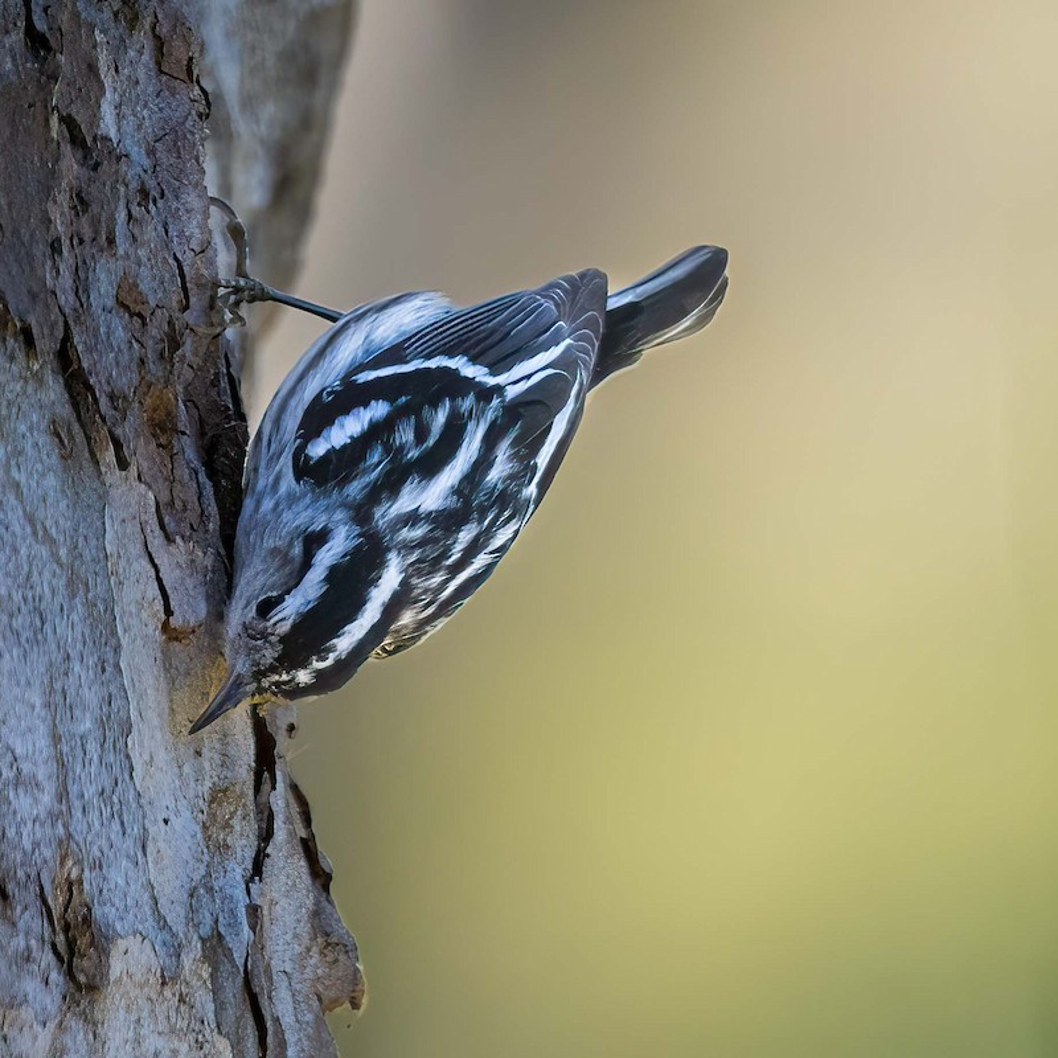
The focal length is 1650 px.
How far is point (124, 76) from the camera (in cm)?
23.1
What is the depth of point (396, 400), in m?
0.25
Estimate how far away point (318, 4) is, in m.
0.34
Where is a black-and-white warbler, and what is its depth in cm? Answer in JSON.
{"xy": [419, 463], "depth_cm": 24.8}
